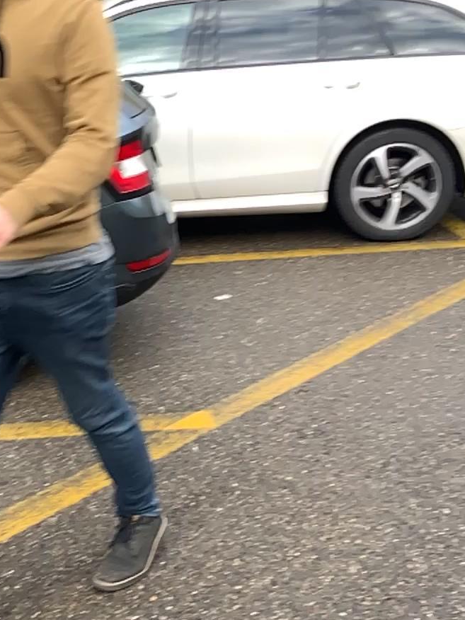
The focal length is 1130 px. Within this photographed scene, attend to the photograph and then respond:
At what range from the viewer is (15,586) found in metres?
3.00

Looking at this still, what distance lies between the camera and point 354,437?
12.9 feet

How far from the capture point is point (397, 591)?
3006 mm

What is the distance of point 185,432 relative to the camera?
4.00 meters

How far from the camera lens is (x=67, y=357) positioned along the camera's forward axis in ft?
8.77

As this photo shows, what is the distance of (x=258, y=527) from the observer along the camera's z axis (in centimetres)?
334

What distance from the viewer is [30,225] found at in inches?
94.6

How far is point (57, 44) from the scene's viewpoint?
240 centimetres
